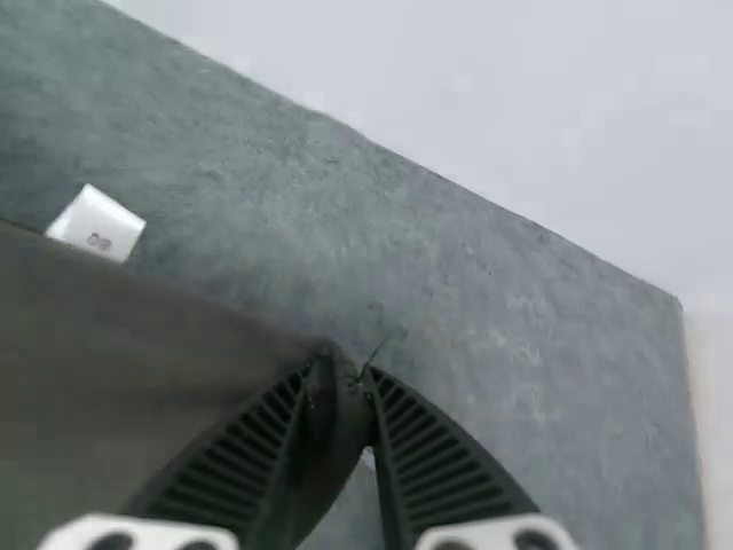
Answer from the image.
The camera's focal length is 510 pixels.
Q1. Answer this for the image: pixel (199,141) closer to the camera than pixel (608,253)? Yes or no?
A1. yes

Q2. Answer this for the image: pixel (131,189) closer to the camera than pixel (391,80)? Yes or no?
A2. yes

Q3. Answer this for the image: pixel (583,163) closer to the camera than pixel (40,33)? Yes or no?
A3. no

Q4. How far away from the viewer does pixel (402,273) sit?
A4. 38.9 cm

